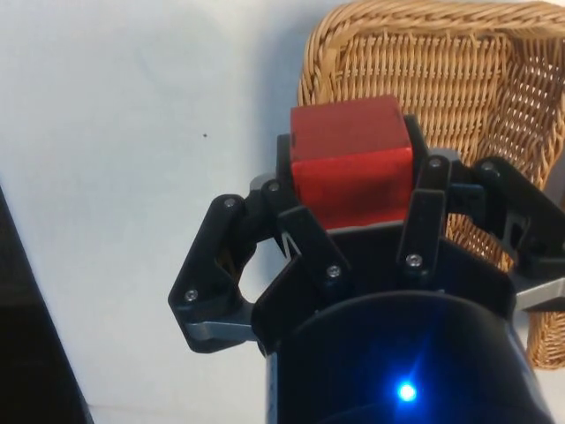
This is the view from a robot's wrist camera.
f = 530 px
Prompt: Are the camera and the spot at (222, 73) separated by more than 80 centimeters?
[1] Yes
[2] No
Response: 2

Prompt: Which is farther from the spot the photo was taken from, the spot at (344, 44) or the spot at (79, 351)?
[1] the spot at (79, 351)
[2] the spot at (344, 44)
Response: 1

Prompt: Where along the depth axis is the spot at (440, 33), counting from the camera?
[1] 38.9 centimeters
[2] 24.6 centimeters
Response: 1

Prompt: Is the spot at (365, 181) nearer the camera than the spot at (536, 365) is?
[1] Yes
[2] No
Response: 1

